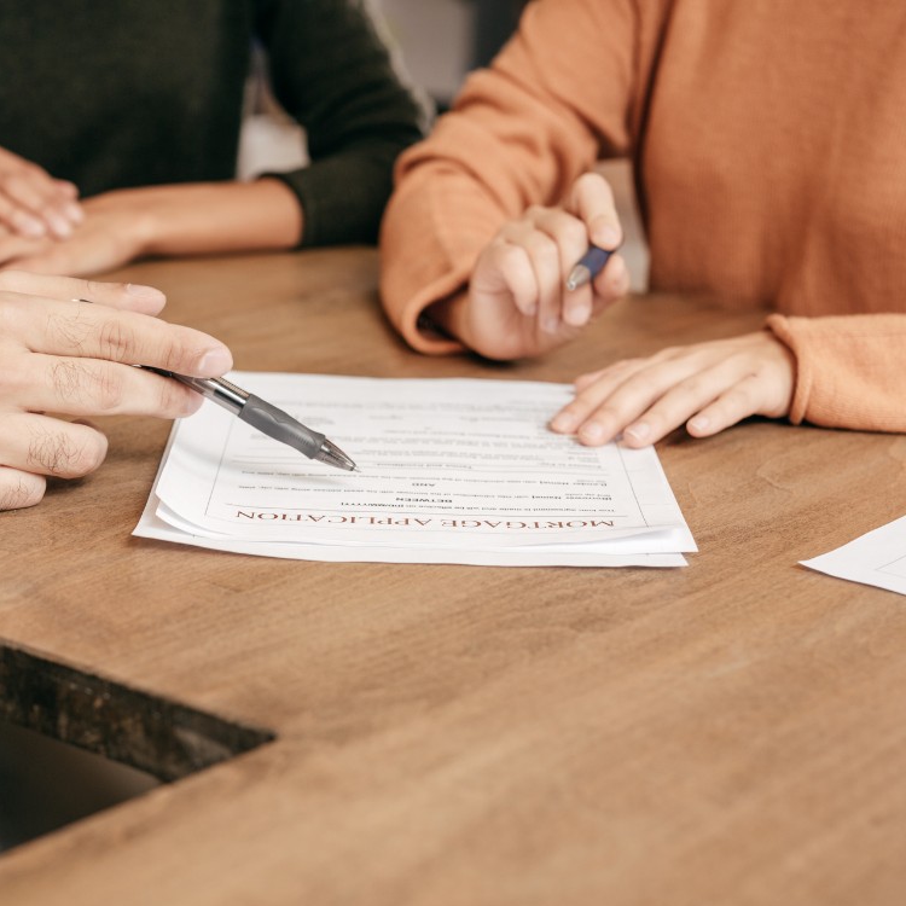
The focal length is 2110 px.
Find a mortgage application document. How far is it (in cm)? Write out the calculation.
Pixel: (414, 478)
Opposite edges: (162, 465), (672, 495)
Size in the image = √((672 - 162)² + (495 - 465)²) = 511 px
Real size ≈ 21.7 cm
Depth = focal length × real size / size in the image = 2110 × 21.7 / 511 = 89.6 cm
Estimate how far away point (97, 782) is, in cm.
83.0
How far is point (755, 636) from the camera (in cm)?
76.7
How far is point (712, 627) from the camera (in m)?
0.773
